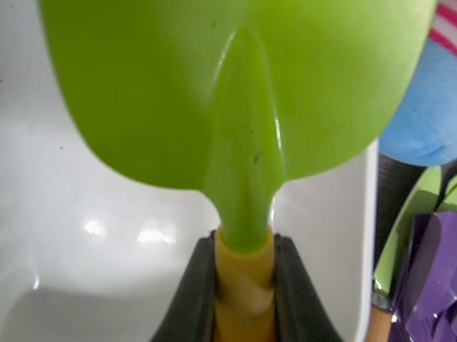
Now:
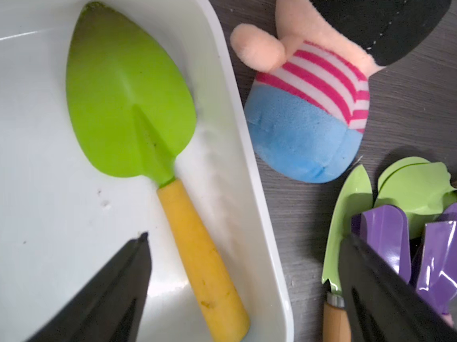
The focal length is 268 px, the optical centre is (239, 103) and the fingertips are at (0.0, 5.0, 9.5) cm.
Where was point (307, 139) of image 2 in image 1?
[440, 105]
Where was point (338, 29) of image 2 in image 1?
out of view
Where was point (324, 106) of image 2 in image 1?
out of view
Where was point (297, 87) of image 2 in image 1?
[442, 33]
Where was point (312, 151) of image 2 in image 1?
[440, 121]
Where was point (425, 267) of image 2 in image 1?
out of view
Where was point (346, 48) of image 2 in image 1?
out of view
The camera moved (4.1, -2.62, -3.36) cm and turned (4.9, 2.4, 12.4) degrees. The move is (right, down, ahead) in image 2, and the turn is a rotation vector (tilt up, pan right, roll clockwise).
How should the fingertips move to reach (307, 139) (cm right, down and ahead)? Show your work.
Same point in image 1: (440, 105)
Lens distortion: small
With the camera's turn undone = (440, 105) rotated by (-4.9, -2.4, -12.4) degrees = (421, 87)
Parallax in x = 421 - 307 = 114 px
Pixels from centre = 421 - 239 = 182 px
Depth = (focal length * move right - pixels from centre * move ahead) / parallax = (268 * 4.1 - 182 * (-3.36)) / 114 = (1098.8 - (-611.52)) / 114 = 1710.32 / 114 = 15.0 cm
Right of the camera = (x - centre x) * depth / focal length = (307 - 239) * 15.0 / 268 = 3.8 cm
Down from the camera = (y - centre y) * depth / focal length = (139 - 103) * 15.0 / 268 = 2.0 cm
From the fingertips = (right, down, depth) - fingertips = (3.8, 2.0, 15.0) - (0.0, 5.0, 9.5) = (3.8, -3.0, 5.5) cm
Would closing now pinch that exact spot? no
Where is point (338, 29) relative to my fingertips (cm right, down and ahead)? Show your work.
Same point in image 1: out of view, so can't triangulate
Depth: about 15.2 cm
Right of the camera: about 5.6 cm
Down from the camera: about -4.0 cm
From the fingertips = (right, down, depth) - fingertips = (5.6, -4.0, 15.2) - (0.0, 5.0, 9.5) = (5.6, -9.0, 5.7) cm
Would closing now pinch that exact spot? no
